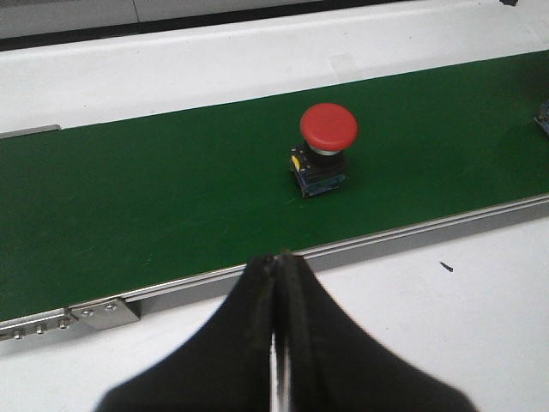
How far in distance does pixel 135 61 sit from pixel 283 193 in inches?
10.35

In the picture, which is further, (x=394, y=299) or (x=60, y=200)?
(x=394, y=299)

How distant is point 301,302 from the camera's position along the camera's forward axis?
0.291 feet

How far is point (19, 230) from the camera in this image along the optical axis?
1.000 ft

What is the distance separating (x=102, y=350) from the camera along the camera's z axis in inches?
13.16

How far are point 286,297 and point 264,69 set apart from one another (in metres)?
0.422

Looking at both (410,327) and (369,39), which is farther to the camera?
(369,39)

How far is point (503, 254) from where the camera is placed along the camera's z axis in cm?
39.6

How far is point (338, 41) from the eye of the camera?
0.515 metres

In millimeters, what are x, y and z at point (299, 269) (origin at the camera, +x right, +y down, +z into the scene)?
(6, 21, 105)

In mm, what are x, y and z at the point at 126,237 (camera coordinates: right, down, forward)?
(-108, 37, 308)

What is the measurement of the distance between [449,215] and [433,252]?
0.071 meters

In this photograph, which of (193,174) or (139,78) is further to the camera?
(139,78)

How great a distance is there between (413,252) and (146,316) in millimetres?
243

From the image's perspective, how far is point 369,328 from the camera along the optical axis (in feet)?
1.171

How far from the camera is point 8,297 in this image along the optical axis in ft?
0.926

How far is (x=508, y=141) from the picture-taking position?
37.2cm

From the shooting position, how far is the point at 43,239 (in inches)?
11.92

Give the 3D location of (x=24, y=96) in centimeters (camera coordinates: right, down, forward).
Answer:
(-26.2, -9.4, 44.3)

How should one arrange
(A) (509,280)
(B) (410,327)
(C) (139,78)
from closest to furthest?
(B) (410,327), (A) (509,280), (C) (139,78)

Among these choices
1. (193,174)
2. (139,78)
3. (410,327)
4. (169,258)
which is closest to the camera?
(169,258)

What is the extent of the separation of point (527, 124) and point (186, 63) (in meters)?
0.352

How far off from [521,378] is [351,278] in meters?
0.156
